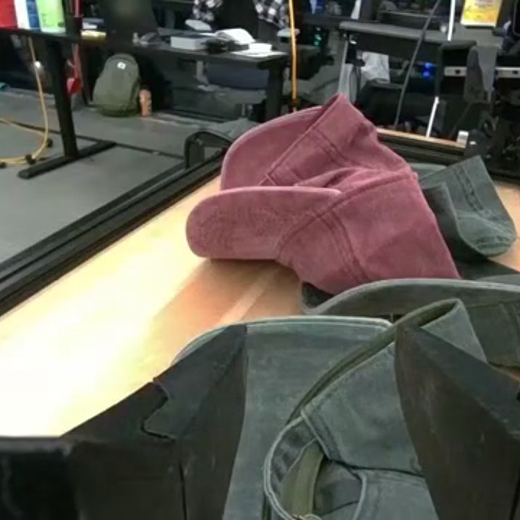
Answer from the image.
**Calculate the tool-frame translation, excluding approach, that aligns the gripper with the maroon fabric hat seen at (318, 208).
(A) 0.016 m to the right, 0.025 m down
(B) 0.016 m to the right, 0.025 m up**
A

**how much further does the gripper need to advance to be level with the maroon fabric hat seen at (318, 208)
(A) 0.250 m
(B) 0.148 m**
A

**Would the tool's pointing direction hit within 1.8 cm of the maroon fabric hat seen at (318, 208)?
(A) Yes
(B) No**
B

